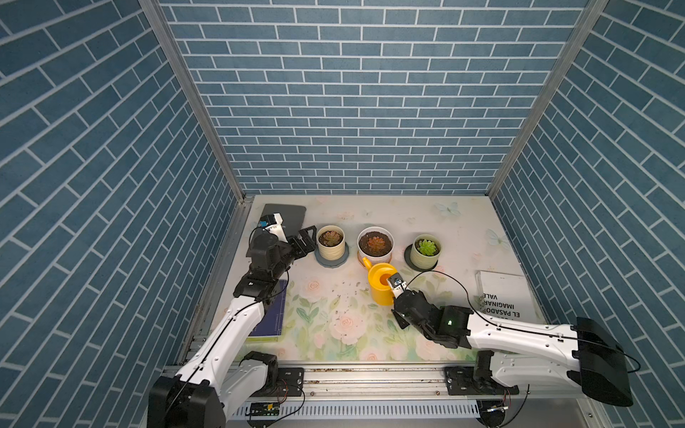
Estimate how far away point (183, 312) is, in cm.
86.4
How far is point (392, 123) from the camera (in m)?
0.994
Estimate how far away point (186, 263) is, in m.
0.873
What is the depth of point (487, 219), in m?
1.176
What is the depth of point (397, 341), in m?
0.826
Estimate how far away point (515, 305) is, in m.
0.855
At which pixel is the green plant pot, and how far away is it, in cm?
(425, 249), 94.0 cm
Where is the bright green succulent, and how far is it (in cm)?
(427, 247), 94.7 cm
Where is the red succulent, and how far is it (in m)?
(376, 243), 0.935 m
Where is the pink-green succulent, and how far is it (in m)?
(329, 238), 0.971 m
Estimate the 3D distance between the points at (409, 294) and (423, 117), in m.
0.670
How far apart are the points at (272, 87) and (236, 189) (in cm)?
53.2
